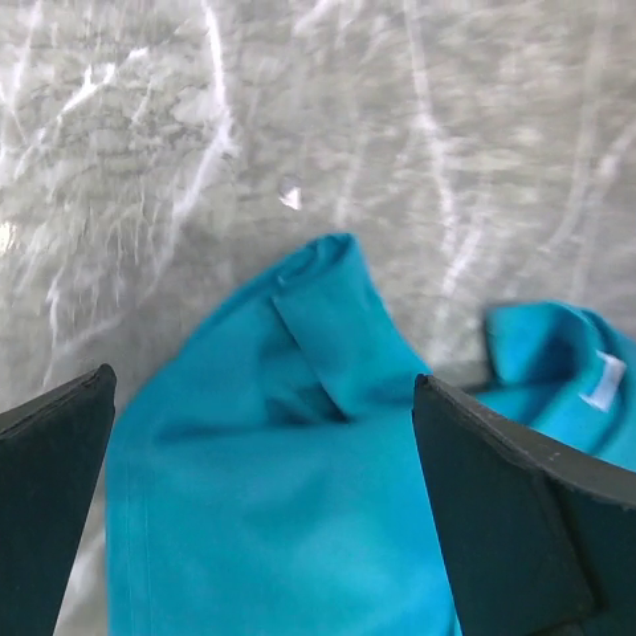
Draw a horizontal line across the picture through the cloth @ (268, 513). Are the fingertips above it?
Yes.
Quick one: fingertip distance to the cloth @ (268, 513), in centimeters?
9.4 centimetres, roughly.
